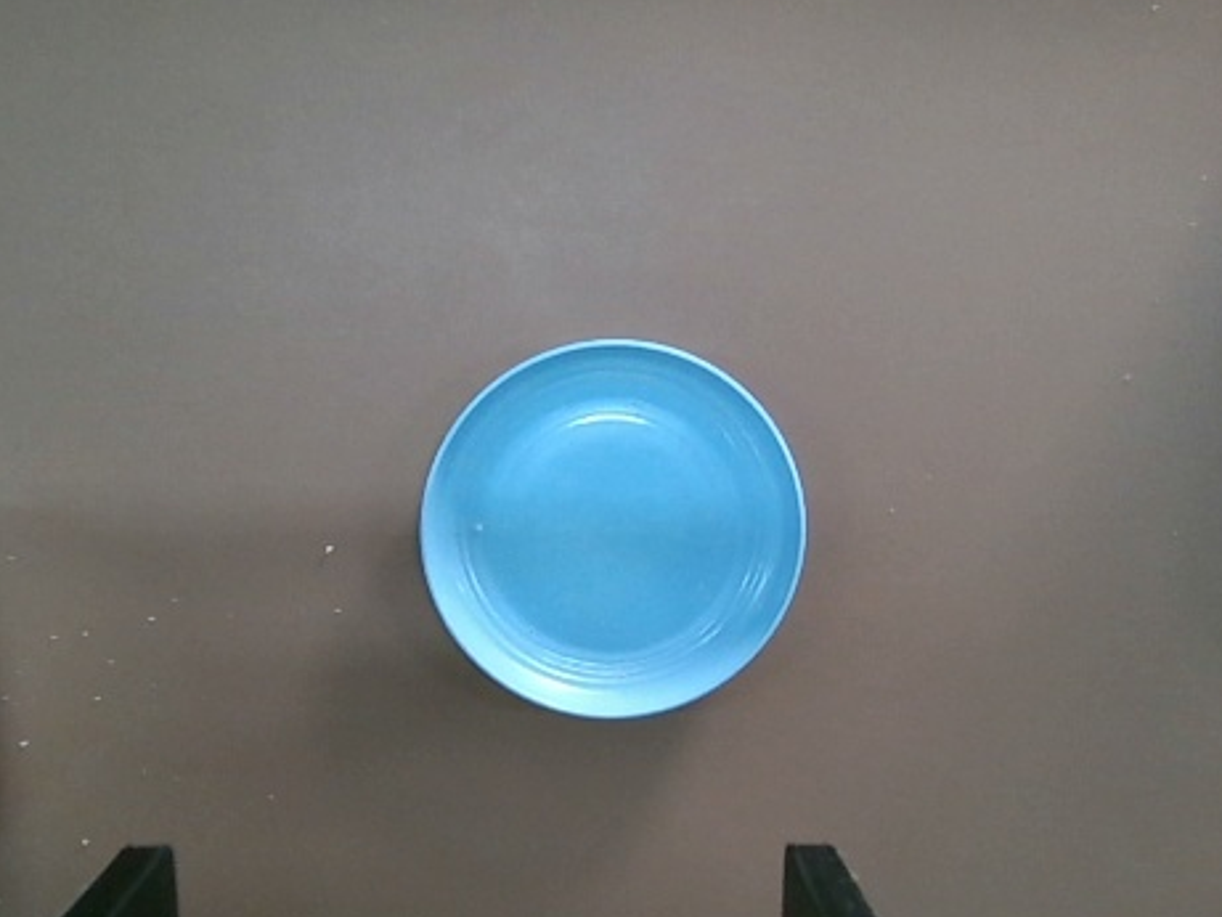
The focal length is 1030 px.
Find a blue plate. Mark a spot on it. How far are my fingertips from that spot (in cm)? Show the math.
Where the fingertips would meet: pixel (485, 865), depth ≈ 16.4 cm
Blue plate: pixel (613, 507), depth ≈ 54.6 cm
Ahead = object depth - fingertip depth = 54.6 - 16.4 = 38.2 cm
Right of the fingertips ≈ 4.4 cm
Down from the fingertips ≈ -4.6 cm
Straight-line distance = √(ahead² + right² + down²) = √(38.2² + 4.4² + (-4.6)²) = 38.7 cm
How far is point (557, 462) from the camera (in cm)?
54.2
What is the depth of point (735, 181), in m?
0.535
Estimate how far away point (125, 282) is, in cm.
52.9
